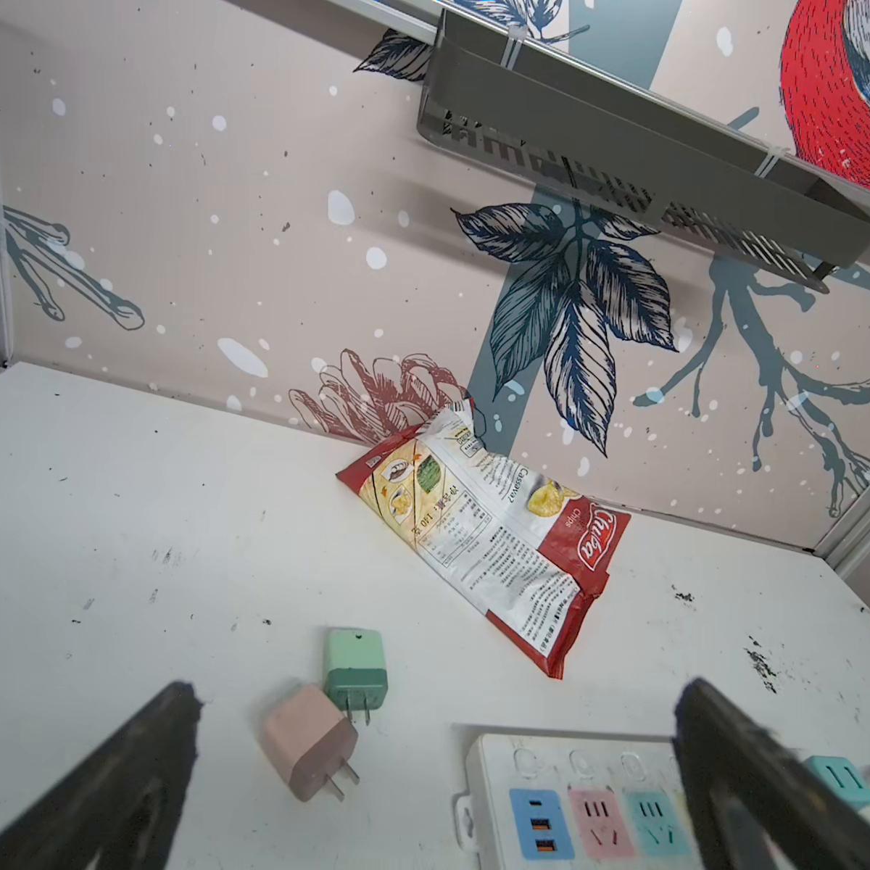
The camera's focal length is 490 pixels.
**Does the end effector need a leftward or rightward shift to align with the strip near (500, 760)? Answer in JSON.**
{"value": "right"}

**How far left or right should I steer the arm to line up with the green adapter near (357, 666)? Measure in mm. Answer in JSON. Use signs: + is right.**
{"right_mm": -50}

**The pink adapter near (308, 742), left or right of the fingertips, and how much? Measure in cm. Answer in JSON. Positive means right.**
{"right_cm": -7.2}

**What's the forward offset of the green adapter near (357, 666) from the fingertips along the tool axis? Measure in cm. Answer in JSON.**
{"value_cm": 17.3}

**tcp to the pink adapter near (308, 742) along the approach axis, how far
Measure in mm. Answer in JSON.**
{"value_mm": 120}

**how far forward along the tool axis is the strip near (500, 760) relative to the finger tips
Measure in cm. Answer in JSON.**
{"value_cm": 12.9}

